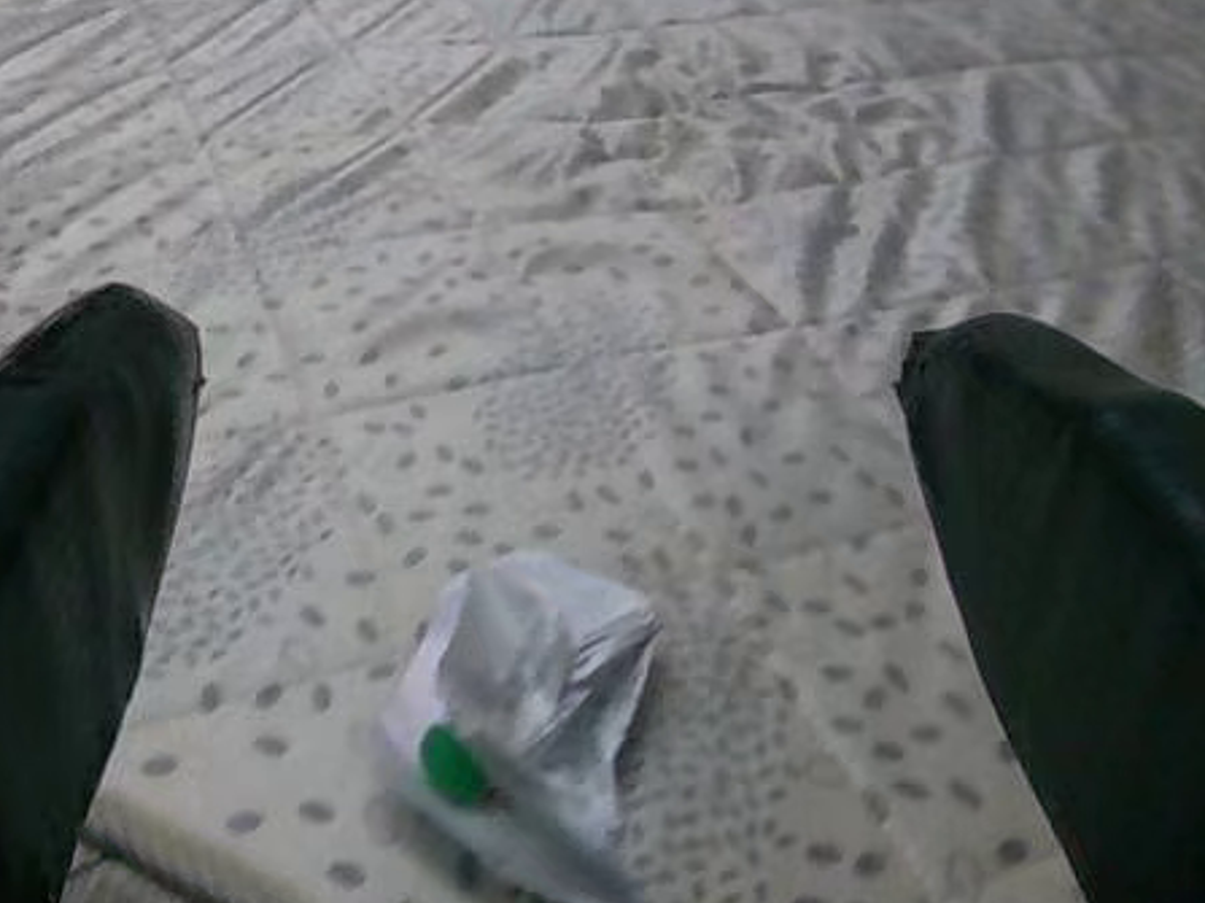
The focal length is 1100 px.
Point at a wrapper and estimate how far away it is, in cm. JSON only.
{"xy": [527, 704], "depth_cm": 27.6}
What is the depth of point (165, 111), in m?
0.545
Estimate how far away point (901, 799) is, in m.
0.275
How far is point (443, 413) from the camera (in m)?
0.378
